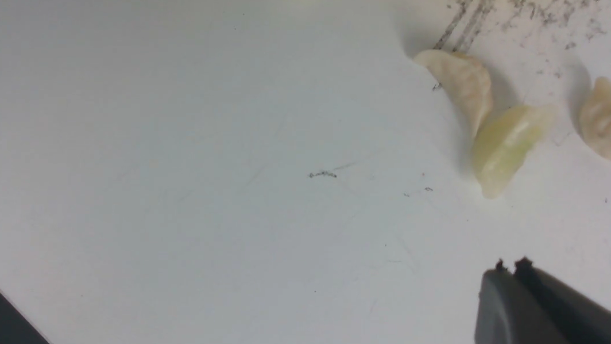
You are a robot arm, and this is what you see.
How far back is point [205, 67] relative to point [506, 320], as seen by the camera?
~25.0 centimeters

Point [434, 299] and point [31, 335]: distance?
~23.9 centimeters

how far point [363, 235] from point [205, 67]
~14.8 centimeters

